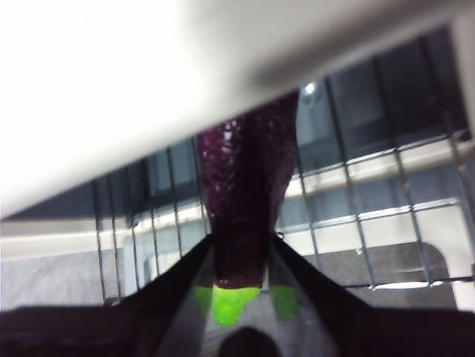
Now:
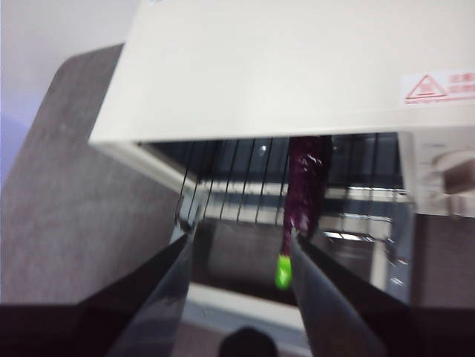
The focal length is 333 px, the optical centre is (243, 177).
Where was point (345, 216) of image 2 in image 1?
[362, 218]
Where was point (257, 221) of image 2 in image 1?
hidden
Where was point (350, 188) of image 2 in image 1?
[353, 162]
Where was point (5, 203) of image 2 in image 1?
out of view
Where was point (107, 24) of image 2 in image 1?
out of view
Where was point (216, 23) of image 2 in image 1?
out of view
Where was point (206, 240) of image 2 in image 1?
hidden
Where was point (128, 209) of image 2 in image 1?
[83, 275]
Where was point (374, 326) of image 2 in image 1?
on the gripper
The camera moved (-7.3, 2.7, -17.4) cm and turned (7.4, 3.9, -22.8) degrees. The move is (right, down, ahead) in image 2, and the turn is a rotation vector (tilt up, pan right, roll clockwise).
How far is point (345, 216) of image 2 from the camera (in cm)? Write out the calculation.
Same point in image 1: (362, 218)
Lens distortion: small
Without the rotation = (362, 218) rotated by (-7.4, -3.9, 22.8) degrees = (307, 300)
Disparity in y = 300 − 216 = 84 px
Pixels from centre = 300 − 177 = 123 px
Depth = (focal length × move down − pixels from centre × move ahead) / disparity = (333 × 2.7 − 123 × (-17.4)) / 84 = (899.1 − (-2140.2)) / 84 = 3039.3 / 84 = 36.2 cm
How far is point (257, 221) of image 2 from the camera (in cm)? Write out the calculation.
Same point in image 1: hidden, so can't triangulate
Depth by eye ≈ 42.3 cm
